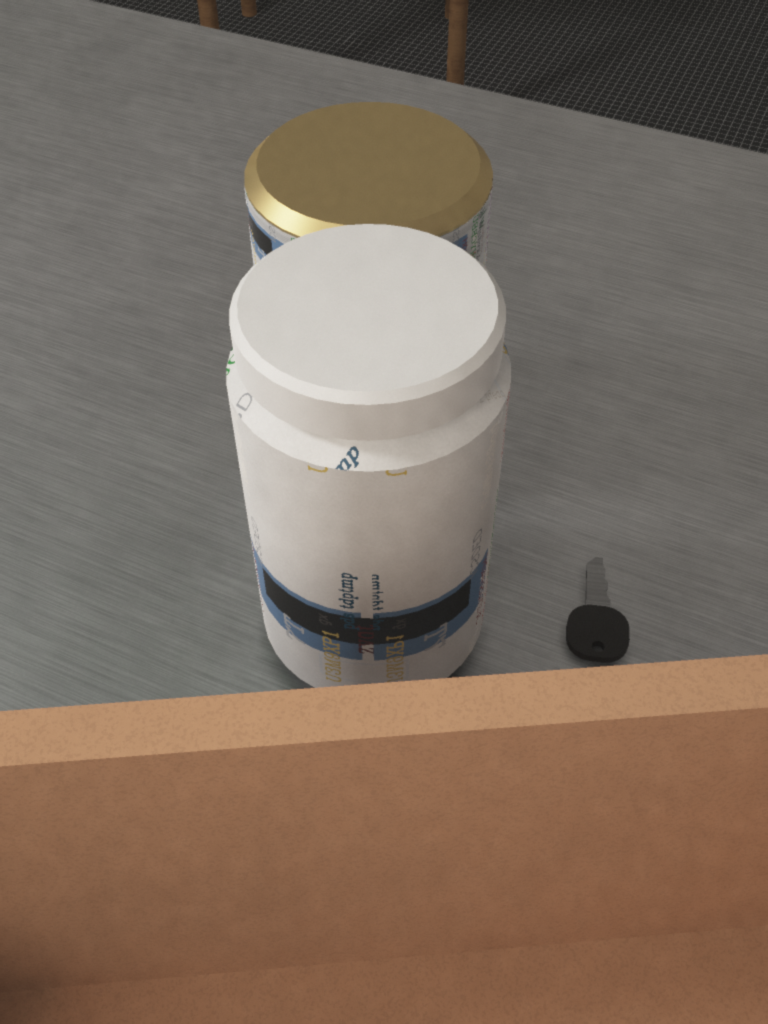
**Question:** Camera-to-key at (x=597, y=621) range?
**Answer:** Roughly 0.339m

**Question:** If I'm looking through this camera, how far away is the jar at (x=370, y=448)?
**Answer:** Roughly 0.239m

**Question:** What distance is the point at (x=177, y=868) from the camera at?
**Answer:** Roughly 0.218m

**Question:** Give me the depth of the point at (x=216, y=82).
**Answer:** Roughly 0.562m

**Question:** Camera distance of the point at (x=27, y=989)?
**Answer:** Roughly 0.268m

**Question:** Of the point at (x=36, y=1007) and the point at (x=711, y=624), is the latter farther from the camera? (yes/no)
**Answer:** Yes

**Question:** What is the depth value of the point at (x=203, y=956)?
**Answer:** Roughly 0.260m

